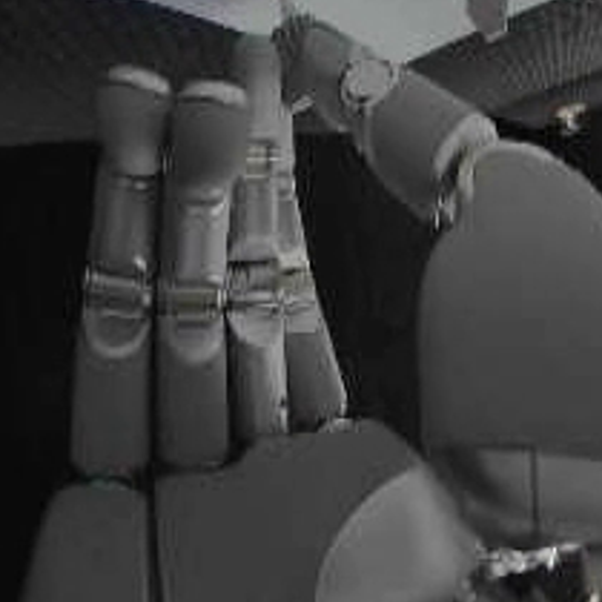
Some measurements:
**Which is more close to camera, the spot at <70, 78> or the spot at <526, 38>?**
spot at <70, 78>

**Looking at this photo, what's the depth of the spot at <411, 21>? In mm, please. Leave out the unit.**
175

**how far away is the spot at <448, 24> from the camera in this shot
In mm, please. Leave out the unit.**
187

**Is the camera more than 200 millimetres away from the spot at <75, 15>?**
nope

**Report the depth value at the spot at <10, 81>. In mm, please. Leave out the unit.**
123

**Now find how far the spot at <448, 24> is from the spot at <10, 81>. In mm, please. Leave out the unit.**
224

